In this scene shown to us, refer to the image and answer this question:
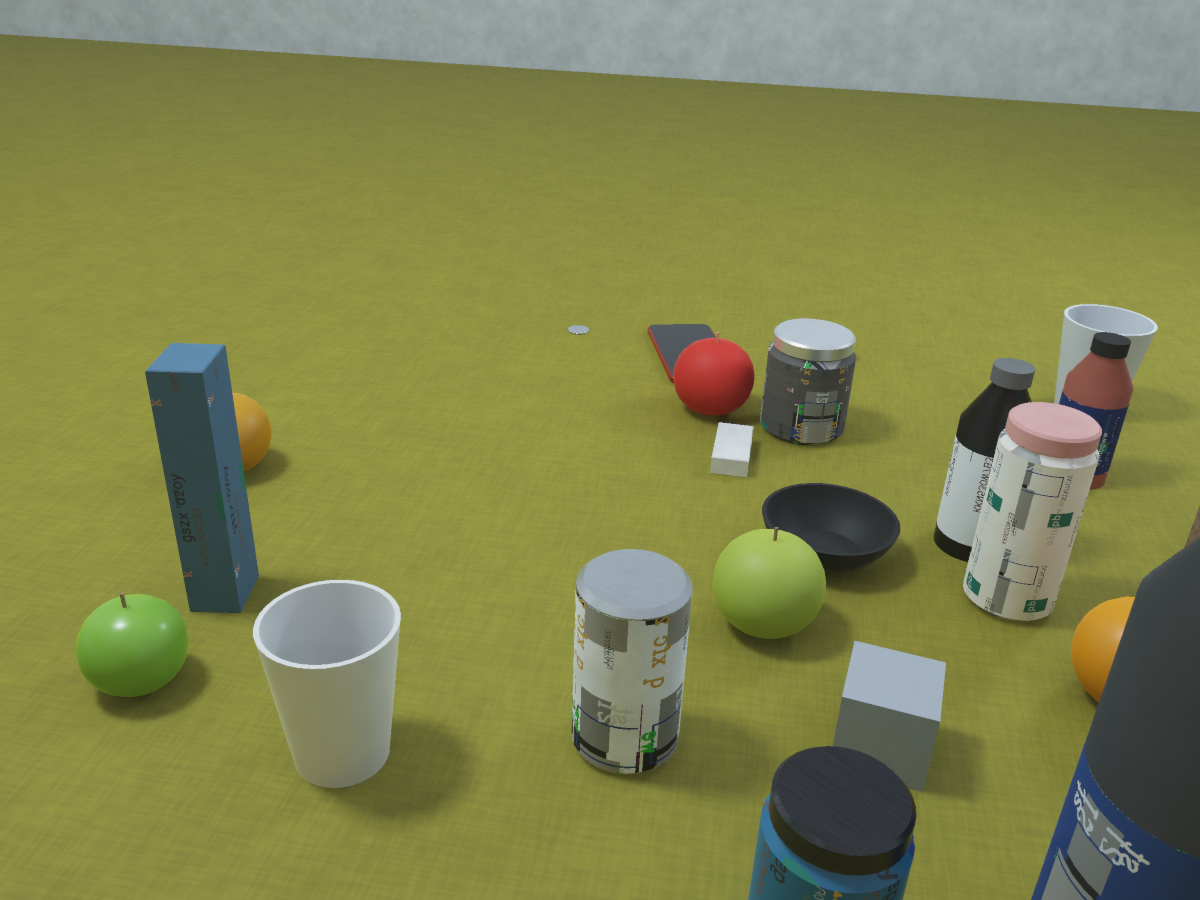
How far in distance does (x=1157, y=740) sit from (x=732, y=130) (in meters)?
2.12

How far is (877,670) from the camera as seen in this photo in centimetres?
62.6

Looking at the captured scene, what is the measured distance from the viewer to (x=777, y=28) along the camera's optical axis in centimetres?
287.1

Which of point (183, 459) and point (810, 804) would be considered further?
point (183, 459)

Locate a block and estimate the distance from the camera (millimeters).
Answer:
(732, 450), 948 millimeters

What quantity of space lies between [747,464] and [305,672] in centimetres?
49.3

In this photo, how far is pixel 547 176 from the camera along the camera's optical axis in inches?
74.89

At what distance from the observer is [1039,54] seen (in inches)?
109.68

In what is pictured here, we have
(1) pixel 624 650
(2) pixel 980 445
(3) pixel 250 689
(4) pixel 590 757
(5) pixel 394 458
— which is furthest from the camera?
(5) pixel 394 458

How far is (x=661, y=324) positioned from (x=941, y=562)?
519mm

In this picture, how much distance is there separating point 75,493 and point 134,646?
30.4 cm

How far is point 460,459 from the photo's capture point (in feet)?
3.12

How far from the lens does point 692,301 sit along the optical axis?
1344 millimetres

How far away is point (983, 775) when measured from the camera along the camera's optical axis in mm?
628

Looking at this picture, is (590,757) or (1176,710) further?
(590,757)

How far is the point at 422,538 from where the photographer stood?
32.84 inches

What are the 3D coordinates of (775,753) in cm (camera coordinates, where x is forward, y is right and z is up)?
(63.8, 10.8, -18.6)

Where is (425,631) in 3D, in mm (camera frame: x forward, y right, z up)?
(730, -123, -128)

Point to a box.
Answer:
(204, 474)
